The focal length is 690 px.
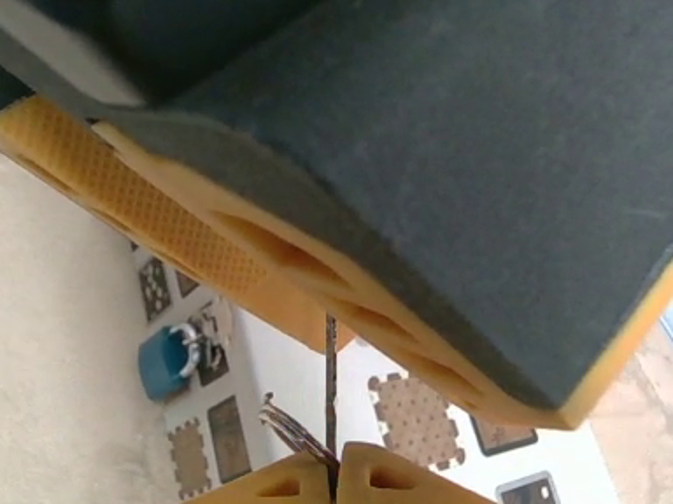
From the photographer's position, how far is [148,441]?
290 millimetres

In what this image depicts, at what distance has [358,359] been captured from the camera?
264 millimetres

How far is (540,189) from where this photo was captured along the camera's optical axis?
0.045 m

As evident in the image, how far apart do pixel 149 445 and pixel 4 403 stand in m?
0.060

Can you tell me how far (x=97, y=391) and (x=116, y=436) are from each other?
0.067ft

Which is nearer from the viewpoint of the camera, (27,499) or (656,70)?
(656,70)

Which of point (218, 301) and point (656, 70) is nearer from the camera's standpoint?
point (656, 70)

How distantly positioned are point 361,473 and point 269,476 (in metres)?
0.011

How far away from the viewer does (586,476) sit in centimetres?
31.3

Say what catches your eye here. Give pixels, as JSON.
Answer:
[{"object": "key", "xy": [332, 382]}]

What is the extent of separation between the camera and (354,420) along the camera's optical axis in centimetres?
25.1

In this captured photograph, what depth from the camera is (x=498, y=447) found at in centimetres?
28.7

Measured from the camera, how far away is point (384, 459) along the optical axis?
88 mm

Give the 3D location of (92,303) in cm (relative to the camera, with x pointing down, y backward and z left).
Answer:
(2.2, -30.0, 10.7)

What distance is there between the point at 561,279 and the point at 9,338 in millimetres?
271

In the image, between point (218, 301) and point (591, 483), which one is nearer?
point (218, 301)

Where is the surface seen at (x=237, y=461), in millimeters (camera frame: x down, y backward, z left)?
(75, -250, 36)

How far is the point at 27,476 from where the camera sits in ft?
0.842
